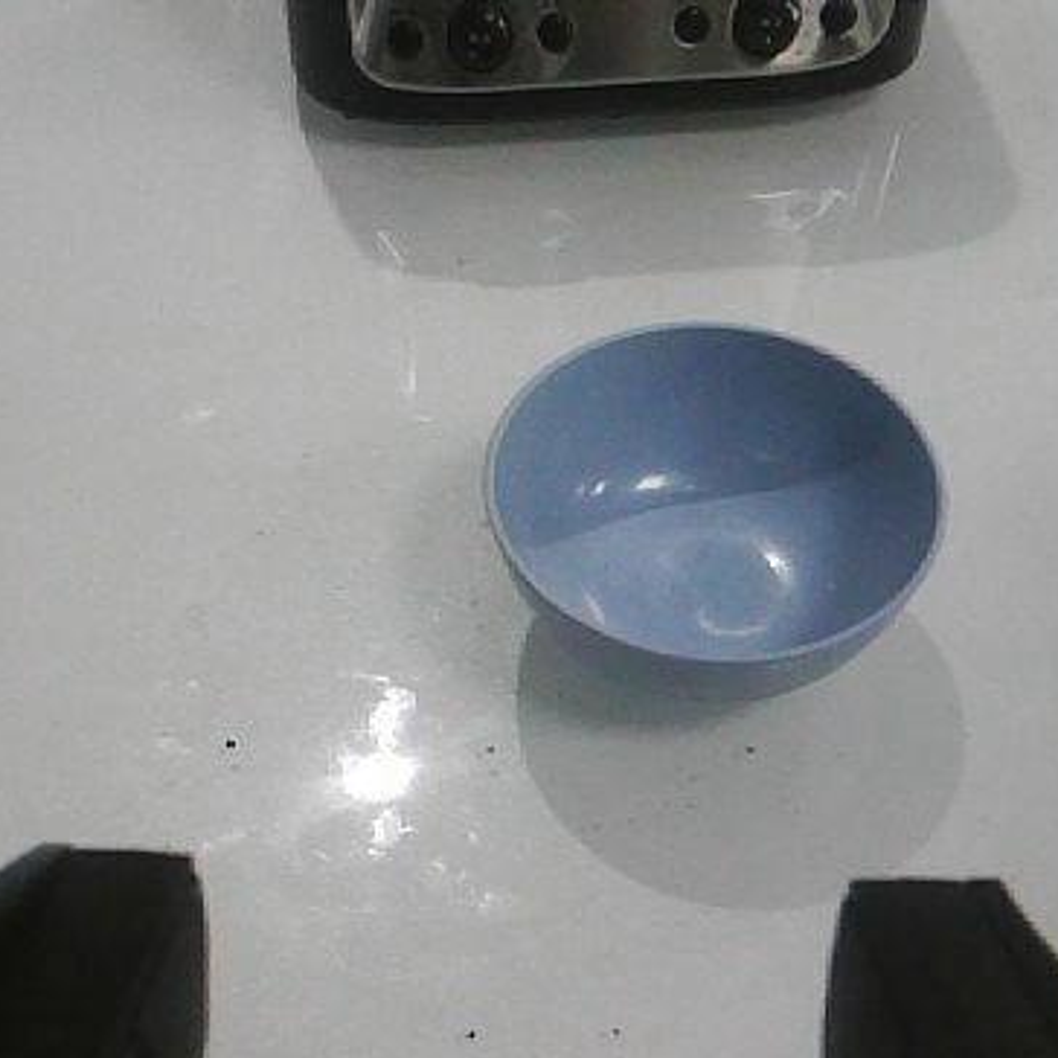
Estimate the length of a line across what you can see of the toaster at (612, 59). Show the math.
Physical span ≈ 25.8 cm
Opposite edges: (295, 59), (911, 59)
Span in pixels = 911 - 295 = 616 px
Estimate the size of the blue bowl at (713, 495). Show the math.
Physical span ≈ 13.1 cm
Opposite edges: (486, 468), (935, 549)
Span in pixels = sqrt((935 - 486)^2 + (549 - 468)^2) = 456 px
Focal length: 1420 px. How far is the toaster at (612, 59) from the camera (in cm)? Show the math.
Depth = focal length * physical span / span in pixels = 1420 * 25.8 / 616 = 59.5 cm
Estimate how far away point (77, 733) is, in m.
0.434
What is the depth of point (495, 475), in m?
0.420
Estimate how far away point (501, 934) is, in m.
0.392
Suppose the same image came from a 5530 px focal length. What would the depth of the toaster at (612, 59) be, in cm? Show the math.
Depth = focal length * physical span / span in pixels = 5530 * 25.8 / 616 = 231.6 cm
